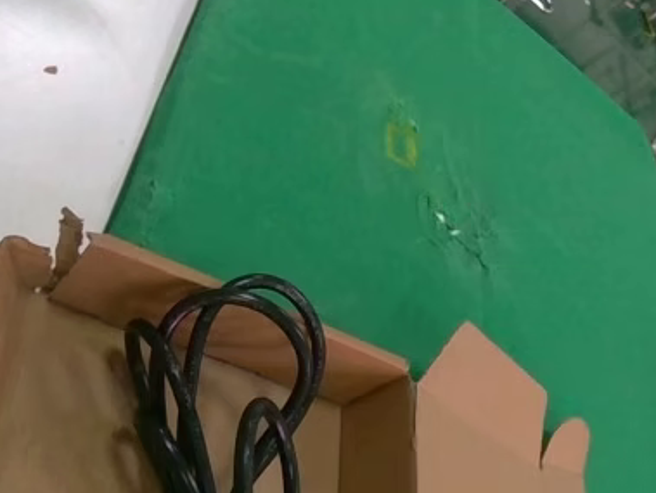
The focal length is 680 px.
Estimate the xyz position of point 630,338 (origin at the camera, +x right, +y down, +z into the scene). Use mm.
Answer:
(272, 83, 622)

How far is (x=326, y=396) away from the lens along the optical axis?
0.363m

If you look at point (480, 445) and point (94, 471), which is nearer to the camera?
point (94, 471)

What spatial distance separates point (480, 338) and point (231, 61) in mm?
231

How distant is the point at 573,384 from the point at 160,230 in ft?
1.165

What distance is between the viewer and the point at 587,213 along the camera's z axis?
2.199 feet

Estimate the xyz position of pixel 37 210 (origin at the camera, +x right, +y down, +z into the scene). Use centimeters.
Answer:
(-13.8, -1.7, 31.6)

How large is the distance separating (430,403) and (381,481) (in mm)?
48

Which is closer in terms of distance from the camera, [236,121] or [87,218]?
[87,218]

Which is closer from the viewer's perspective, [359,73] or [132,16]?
[132,16]

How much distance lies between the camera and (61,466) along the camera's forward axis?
26.2cm

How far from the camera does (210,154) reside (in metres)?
0.394

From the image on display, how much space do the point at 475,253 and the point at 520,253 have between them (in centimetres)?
6.1

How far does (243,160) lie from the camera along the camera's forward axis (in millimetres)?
409

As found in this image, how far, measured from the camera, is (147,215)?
1.137ft

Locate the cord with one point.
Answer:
(227,471)

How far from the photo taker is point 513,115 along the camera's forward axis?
0.656 meters

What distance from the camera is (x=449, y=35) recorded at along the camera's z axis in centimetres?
64.5
